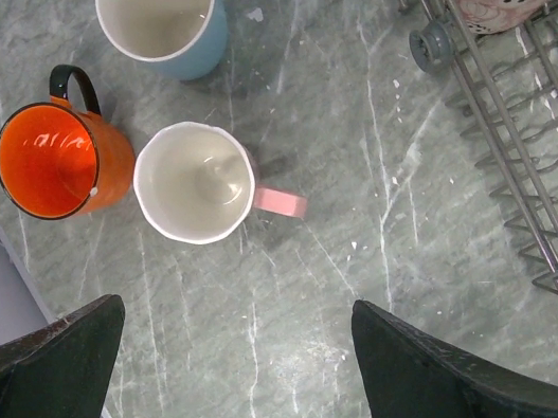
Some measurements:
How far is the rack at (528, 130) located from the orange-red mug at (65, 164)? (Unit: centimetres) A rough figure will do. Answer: 41 cm.
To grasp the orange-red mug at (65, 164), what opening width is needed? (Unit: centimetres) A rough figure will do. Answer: 10 cm.
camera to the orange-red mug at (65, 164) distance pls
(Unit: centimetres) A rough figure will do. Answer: 39 cm.
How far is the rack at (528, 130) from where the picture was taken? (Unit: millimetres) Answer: 348 mm.
